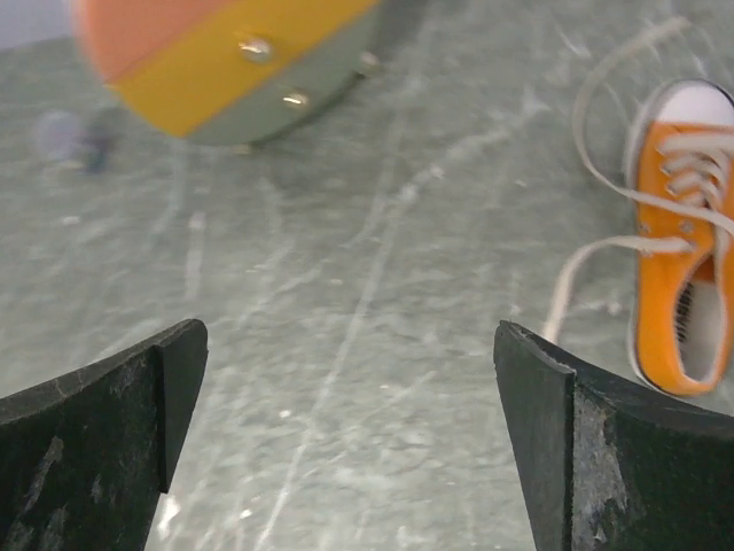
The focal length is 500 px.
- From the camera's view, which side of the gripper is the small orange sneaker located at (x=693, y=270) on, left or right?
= right
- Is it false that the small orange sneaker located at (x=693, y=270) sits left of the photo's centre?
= yes
